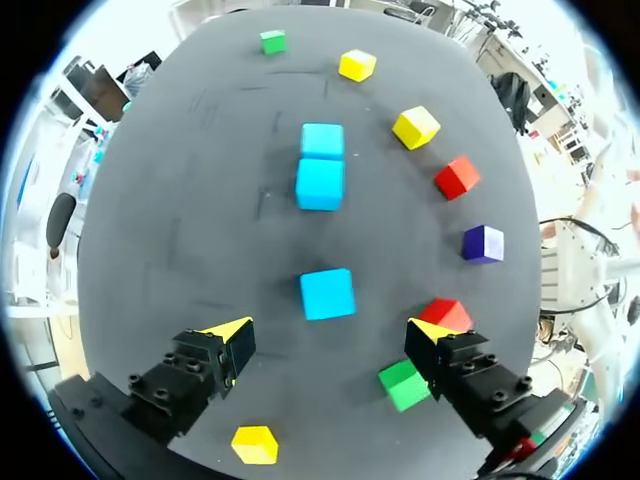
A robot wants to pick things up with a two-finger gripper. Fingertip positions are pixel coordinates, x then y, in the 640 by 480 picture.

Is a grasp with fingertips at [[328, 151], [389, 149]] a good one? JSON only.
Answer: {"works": false, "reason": "finger_hits_object"}

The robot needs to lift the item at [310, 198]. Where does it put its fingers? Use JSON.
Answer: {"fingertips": [[288, 169], [352, 173]]}

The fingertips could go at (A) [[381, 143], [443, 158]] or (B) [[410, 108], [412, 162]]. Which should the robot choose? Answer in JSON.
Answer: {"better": "B", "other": "slips"}

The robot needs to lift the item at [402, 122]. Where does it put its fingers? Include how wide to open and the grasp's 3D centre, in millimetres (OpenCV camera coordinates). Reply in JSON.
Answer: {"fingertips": [[381, 126], [441, 144]], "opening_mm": 70, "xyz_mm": [86, -112, 183]}

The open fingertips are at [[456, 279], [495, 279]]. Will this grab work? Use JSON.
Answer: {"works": false, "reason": "misses"}

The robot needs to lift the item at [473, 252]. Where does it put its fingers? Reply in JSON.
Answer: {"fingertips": [[453, 270], [497, 229]]}

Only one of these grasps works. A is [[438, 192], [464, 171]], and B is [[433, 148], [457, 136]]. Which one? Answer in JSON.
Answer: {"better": "A", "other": "misses"}

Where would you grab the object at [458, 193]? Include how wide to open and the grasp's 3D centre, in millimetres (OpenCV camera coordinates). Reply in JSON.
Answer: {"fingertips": [[450, 154], [453, 214]], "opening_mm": 71, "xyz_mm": [124, -63, 179]}

